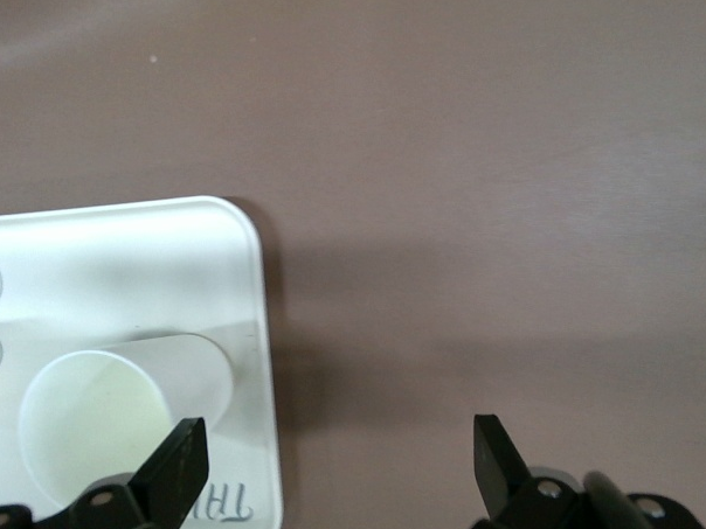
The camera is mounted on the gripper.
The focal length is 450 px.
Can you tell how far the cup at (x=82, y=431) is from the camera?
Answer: 24 cm from the camera.
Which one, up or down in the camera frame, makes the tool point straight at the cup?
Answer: Move the hand down.
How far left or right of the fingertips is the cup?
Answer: About 14 cm to the left, I think.
